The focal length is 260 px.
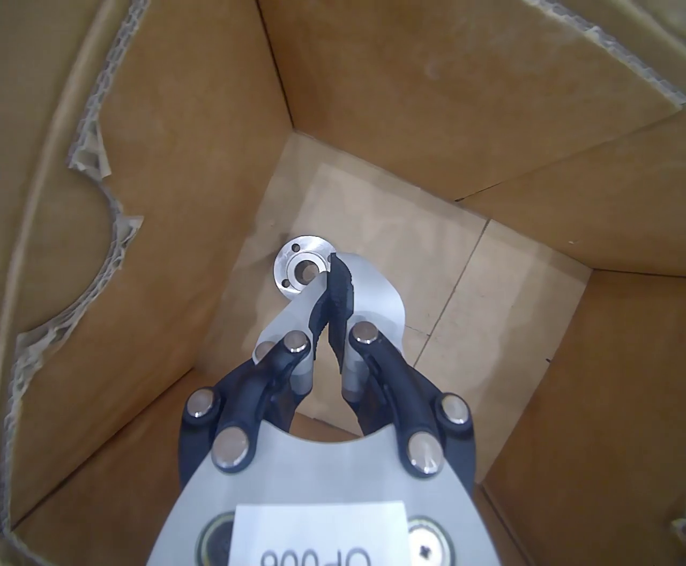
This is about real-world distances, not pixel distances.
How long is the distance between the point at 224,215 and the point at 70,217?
3.65 inches

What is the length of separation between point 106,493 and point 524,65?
235mm

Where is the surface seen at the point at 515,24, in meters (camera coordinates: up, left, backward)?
(0.071, -0.053, -0.064)

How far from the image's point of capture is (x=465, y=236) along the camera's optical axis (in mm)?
212

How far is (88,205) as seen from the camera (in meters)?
0.07

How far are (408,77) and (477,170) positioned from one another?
0.242 feet

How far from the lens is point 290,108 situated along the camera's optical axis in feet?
0.58

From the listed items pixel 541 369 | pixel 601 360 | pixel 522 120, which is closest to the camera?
pixel 522 120

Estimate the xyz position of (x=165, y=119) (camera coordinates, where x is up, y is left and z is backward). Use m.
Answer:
(0.052, 0.055, -0.084)

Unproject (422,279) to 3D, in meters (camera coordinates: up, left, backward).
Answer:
(-0.004, -0.078, -0.216)

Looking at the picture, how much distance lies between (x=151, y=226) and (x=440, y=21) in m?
0.12

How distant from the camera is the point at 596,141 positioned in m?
0.09

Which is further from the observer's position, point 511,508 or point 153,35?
point 511,508

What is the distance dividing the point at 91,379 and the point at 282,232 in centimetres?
15.0

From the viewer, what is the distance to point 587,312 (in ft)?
0.66

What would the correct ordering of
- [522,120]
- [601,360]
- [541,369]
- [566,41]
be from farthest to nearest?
[541,369] > [601,360] > [522,120] > [566,41]

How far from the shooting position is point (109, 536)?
92mm

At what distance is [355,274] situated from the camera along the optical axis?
0.11 m

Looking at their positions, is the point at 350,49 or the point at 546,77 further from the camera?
the point at 350,49

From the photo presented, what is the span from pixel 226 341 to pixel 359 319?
6.51 inches

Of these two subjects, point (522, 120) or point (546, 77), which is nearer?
point (546, 77)

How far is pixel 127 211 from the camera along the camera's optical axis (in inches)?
3.38

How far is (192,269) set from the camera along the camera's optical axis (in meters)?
0.15
